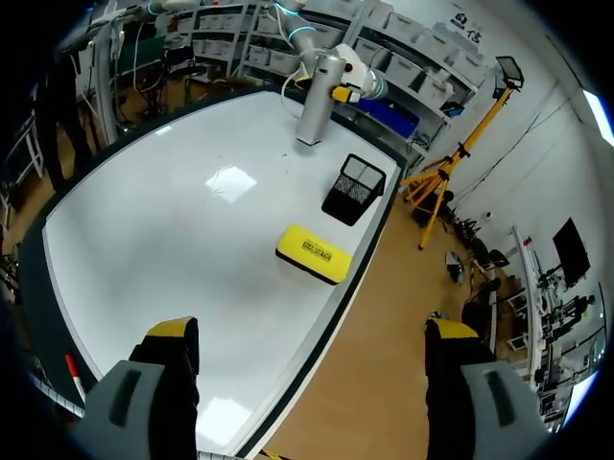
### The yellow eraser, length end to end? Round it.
4 inches

